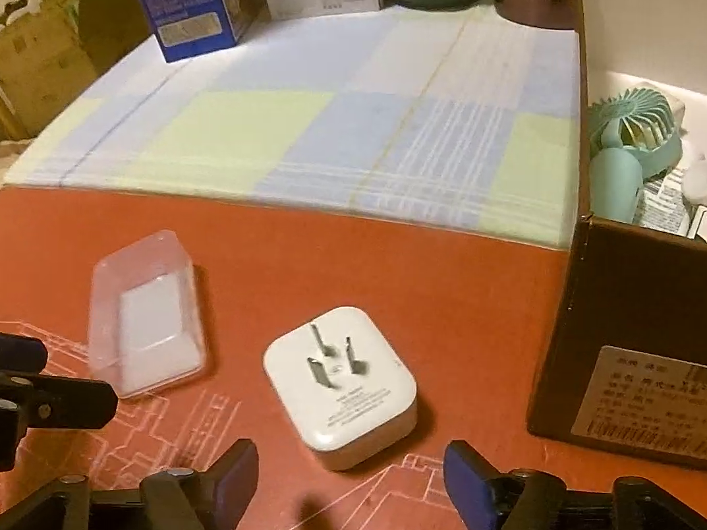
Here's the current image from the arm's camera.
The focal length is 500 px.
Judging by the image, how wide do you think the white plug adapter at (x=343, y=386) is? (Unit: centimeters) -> It measures about 4.9 centimeters.
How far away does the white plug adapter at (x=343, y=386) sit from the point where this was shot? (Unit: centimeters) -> It's about 19.2 centimeters away.
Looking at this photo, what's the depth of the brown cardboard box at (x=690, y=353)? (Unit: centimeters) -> About 11.5 centimeters.
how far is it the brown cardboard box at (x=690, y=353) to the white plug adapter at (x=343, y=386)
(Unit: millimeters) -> 125 millimeters
